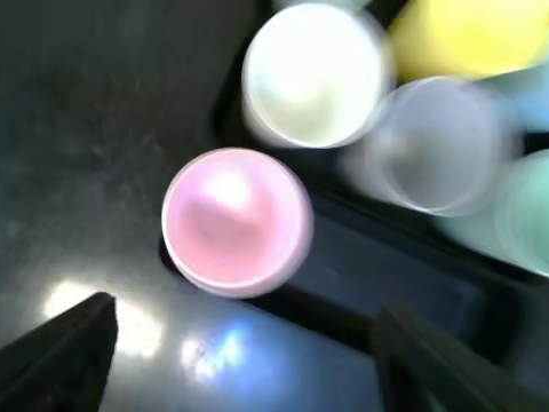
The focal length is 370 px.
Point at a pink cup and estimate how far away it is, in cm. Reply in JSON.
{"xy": [235, 218], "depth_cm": 20.4}
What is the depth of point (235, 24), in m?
0.286
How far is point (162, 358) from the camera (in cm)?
27.9
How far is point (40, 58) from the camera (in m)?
0.272
